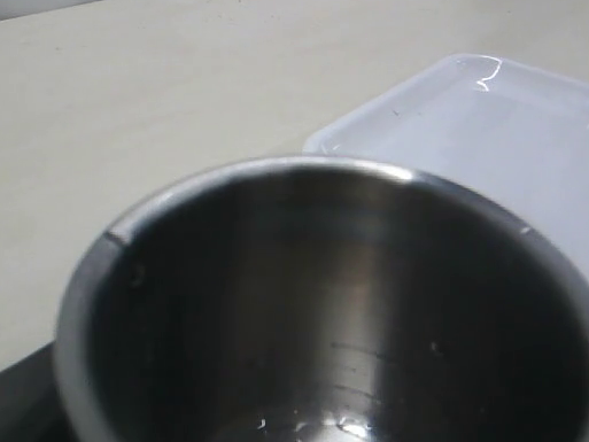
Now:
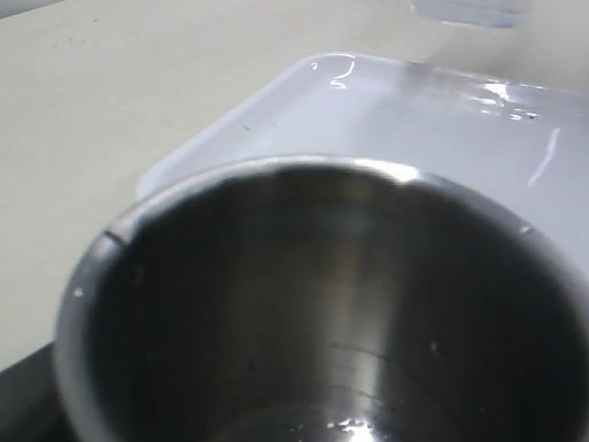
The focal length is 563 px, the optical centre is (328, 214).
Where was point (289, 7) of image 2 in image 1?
[425, 8]
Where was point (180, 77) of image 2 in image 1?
[325, 61]
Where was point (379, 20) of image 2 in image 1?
[516, 30]
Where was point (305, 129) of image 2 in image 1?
[450, 124]
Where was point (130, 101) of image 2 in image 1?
[280, 77]
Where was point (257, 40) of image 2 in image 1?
[396, 36]
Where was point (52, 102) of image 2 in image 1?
[211, 69]
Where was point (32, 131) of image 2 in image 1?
[196, 92]
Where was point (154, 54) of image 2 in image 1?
[299, 37]
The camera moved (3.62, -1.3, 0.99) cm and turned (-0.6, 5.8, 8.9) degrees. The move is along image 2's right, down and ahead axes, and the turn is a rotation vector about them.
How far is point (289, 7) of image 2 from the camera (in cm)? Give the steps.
Same point in image 1: (425, 8)
Lens distortion: small
Corrected for the turn = (425, 8) rotated by (0.6, -5.8, -8.9) degrees = (334, -5)
Shift in x = 334 − 289 = 45 px
Pixels from centre = 334 − 328 = 6 px
Depth = (focal length × move right − pixels from centre × move ahead) ÷ shift = (563 × 3.62 − 6 × 0.99) ÷ 45 = (2038.06 − 5.94) ÷ 45 = 2032.12 ÷ 45 = 45.2 cm
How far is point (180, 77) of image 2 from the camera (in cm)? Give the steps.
Same point in image 1: (325, 61)
Lens distortion: small
Corrected for the turn = (325, 61) rotated by (0.6, -5.8, -8.9) degrees = (243, 60)
Shift in x = 243 − 180 = 63 px
Pixels from centre = 243 − 328 = -85 px
Depth = (focal length × move right − pixels from centre × move ahead) ÷ shift = (563 × 3.62 − (-85) × 0.99) ÷ 63 = (2038.06 − (-84.15)) ÷ 63 = 2122.21 ÷ 63 = 33.7 cm
